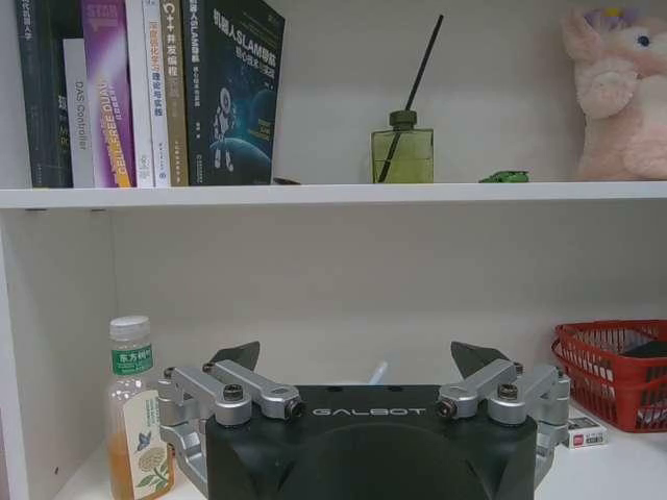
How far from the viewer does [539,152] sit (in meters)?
0.68

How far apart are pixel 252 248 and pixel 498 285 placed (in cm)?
41.8

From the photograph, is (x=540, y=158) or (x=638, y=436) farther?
(x=540, y=158)

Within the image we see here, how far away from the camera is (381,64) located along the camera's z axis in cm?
64.0

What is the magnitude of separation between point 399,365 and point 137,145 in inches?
20.24

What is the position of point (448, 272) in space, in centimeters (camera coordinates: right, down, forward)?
(19.1, 2.7, 68.9)

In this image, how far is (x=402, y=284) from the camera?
684 mm

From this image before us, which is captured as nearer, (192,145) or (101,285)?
(192,145)

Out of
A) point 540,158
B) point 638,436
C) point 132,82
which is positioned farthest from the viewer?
point 540,158

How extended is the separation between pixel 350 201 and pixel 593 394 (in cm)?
50.5

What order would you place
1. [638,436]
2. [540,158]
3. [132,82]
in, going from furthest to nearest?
[540,158] → [638,436] → [132,82]

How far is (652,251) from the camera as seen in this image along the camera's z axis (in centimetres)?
72.2

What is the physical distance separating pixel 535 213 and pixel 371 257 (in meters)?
0.29

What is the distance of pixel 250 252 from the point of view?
0.66 m

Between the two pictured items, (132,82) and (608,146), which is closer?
(132,82)

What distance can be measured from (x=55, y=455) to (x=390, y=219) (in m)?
0.54

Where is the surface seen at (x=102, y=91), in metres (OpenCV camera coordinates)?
(-0.251, -0.179, 0.441)

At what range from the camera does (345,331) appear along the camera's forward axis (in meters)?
0.68

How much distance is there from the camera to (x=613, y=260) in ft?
2.35

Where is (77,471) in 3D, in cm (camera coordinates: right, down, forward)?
(-32.2, 27.0, 51.3)

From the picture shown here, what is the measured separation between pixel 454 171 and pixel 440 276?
176 millimetres

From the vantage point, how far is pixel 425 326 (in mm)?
695

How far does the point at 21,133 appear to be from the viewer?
0.43 metres
